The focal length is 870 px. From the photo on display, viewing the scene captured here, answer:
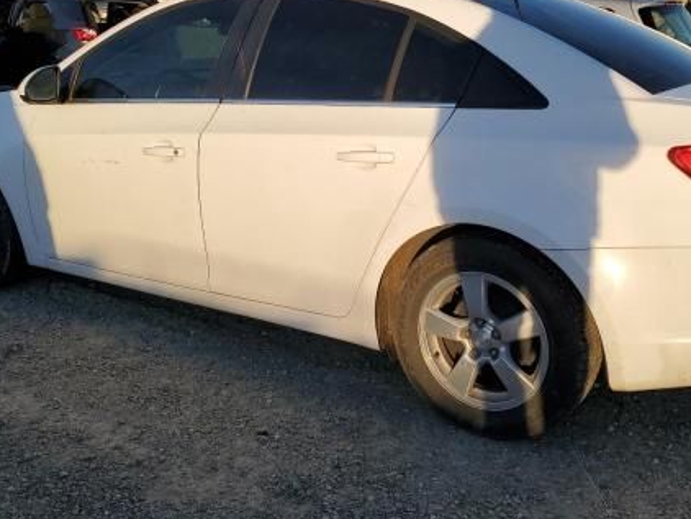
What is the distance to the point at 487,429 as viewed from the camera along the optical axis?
308 centimetres

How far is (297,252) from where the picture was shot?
132 inches

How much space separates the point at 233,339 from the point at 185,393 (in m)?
0.55

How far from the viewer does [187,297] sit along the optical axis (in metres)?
3.81

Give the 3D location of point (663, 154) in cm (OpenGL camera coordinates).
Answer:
(97, 32, -260)

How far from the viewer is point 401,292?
313 centimetres

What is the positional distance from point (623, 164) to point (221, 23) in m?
1.88

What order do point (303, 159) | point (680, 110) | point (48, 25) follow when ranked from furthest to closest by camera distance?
point (48, 25) → point (303, 159) → point (680, 110)

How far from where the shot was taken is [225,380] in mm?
3626

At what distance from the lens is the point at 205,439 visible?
316cm

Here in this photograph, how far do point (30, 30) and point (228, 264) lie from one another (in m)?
8.75

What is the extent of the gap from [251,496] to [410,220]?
3.44 feet

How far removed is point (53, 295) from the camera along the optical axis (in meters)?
4.59

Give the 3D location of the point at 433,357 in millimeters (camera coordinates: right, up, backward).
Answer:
(316, -353, -3151)

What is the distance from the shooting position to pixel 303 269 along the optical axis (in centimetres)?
335

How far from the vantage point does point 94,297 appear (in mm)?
4570

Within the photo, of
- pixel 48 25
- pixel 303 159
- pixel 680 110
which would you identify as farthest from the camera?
pixel 48 25

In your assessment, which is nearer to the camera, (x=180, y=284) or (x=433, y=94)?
(x=433, y=94)

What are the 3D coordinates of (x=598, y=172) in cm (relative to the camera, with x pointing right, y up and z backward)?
(79, 27, -267)

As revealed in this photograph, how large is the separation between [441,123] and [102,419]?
5.43 ft

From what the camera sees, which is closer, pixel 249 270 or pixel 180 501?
pixel 180 501

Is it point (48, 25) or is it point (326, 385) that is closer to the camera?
point (326, 385)

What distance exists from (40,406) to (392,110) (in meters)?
1.75
